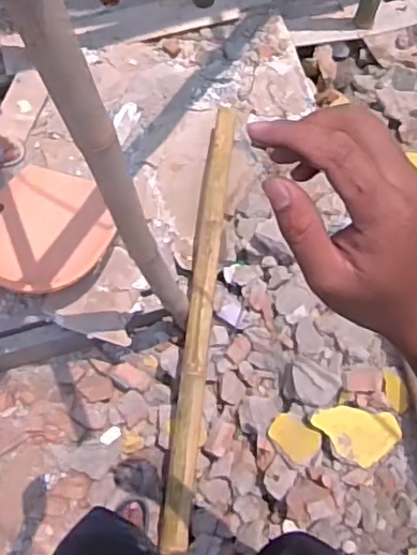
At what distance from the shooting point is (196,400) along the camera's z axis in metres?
1.504

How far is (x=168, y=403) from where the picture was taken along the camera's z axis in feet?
5.564

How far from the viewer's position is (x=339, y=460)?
1.366m

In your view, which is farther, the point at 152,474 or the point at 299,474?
the point at 152,474

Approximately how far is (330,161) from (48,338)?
1550mm

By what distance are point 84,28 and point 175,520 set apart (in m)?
1.505

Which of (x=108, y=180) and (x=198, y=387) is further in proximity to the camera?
(x=198, y=387)

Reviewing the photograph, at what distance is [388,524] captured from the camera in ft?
4.265

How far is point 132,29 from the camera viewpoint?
1933 millimetres

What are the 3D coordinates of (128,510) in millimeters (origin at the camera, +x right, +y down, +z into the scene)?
(-189, 542, 1508)

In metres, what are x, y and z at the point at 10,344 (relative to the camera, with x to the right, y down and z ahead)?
(-0.549, 0.180, 1.707)

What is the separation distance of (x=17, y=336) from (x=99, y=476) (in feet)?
1.412

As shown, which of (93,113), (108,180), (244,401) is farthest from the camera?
(244,401)

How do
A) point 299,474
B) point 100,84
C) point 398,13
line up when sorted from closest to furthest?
point 299,474, point 100,84, point 398,13

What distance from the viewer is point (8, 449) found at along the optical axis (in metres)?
1.763

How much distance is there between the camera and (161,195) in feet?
5.715

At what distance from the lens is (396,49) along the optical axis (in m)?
1.951

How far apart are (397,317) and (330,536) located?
1.143 metres

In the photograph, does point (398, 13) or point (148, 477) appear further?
point (398, 13)

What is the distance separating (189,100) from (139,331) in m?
0.730

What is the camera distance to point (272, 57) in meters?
1.895

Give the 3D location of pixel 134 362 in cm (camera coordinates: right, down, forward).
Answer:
(-21.1, 23.7, 176.3)

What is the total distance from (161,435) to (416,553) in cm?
66.5
